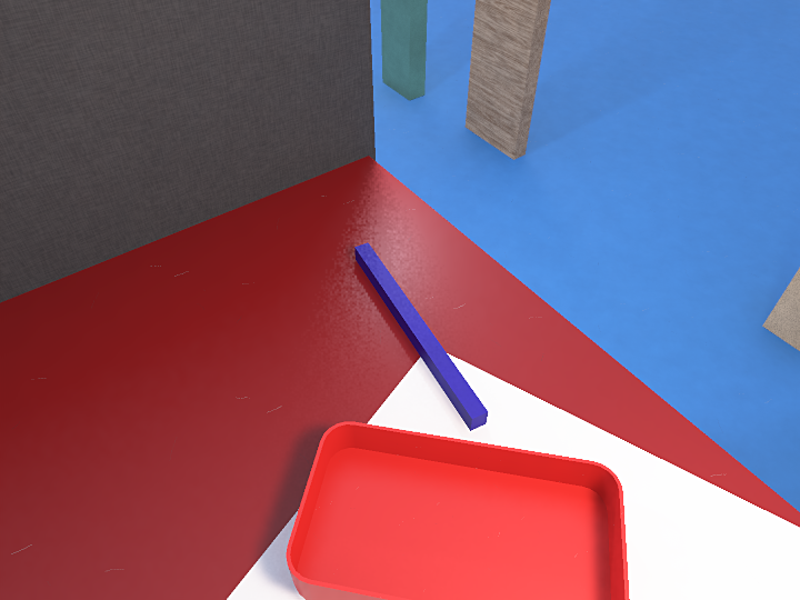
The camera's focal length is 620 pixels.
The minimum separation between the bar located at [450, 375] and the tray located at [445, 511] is 3.7 cm.
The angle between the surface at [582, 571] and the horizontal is 0 deg.
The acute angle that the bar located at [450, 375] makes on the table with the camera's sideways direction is 63 deg.
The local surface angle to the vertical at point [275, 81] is 0 deg.
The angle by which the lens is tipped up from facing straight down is 43 deg.
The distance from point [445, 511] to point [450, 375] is 13.4 cm.
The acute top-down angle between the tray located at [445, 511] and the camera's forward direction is 79 deg.
